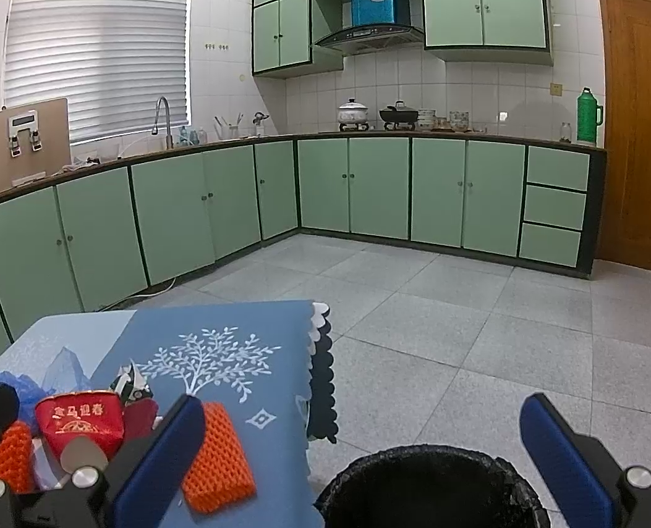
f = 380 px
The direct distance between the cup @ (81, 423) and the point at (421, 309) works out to 1.52 m.
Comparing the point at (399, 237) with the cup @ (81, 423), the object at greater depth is the point at (399, 237).
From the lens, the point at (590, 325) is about 1.36 m away.
